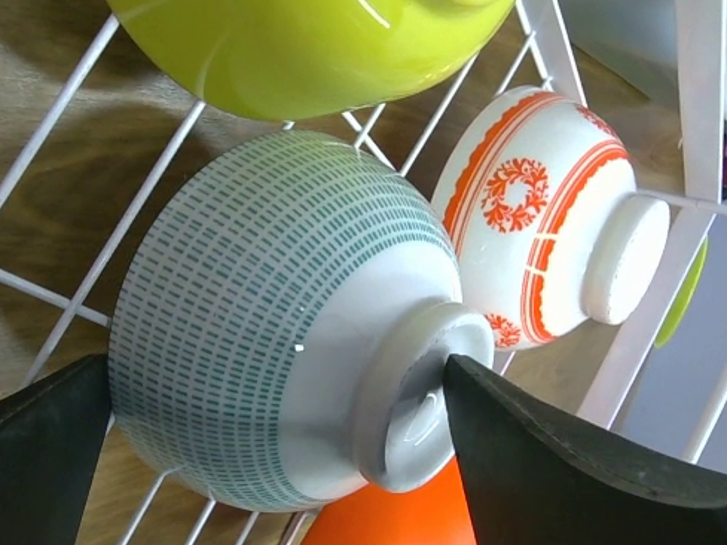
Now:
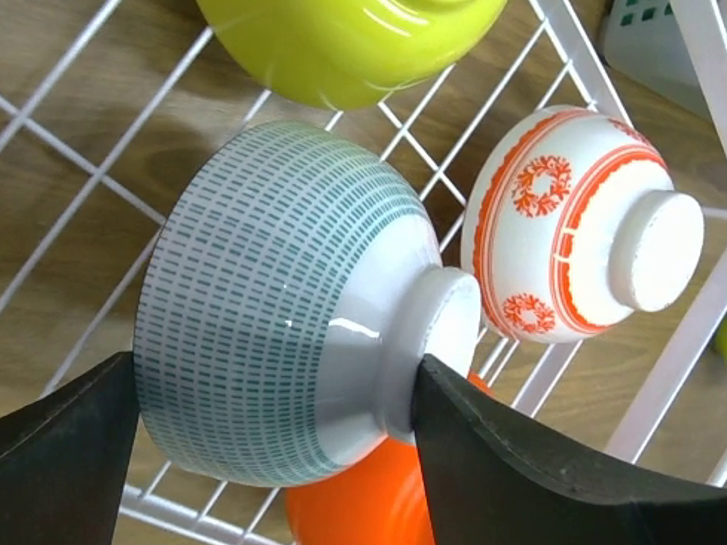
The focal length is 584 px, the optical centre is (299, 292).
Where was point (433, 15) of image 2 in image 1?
[450, 13]
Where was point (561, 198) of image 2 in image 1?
[538, 210]
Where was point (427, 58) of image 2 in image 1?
[433, 73]
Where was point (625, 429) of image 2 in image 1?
hidden
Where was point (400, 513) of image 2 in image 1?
out of view
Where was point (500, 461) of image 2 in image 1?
on the gripper
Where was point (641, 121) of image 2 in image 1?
hidden
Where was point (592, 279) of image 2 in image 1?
[564, 297]
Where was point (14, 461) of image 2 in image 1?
on the gripper
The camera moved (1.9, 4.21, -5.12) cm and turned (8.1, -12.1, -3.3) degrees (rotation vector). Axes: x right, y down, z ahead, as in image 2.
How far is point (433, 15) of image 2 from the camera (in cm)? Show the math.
Match in image 1: (450, 13)
Lens distortion: small
With the camera's turn undone = (450, 13) rotated by (-8.1, 12.1, 3.3) degrees = (593, 103)
Parallax in x = 593 − 433 = 160 px
Pixels from centre = 593 − 299 = 294 px
Depth = (focal length × move right − pixels from centre × move ahead) / parallax = (584 × 1.9 − 294 × (-5.12)) / 160 = (1109.6 − (-1505.28)) / 160 = 2614.88 / 160 = 16.3 cm
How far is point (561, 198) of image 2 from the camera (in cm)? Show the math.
Match in image 1: (538, 210)
Lens distortion: small
With the camera's turn undone = (538, 210) rotated by (-8.1, 12.1, 3.3) degrees = (698, 308)
Parallax in x = 698 − 561 = 137 px
Pixels from centre = 698 − 299 = 399 px
Depth = (focal length × move right − pixels from centre × move ahead) / parallax = (584 × 1.9 − 399 × (-5.12)) / 137 = (1109.6 − (-2042.88)) / 137 = 3152.48 / 137 = 23.0 cm
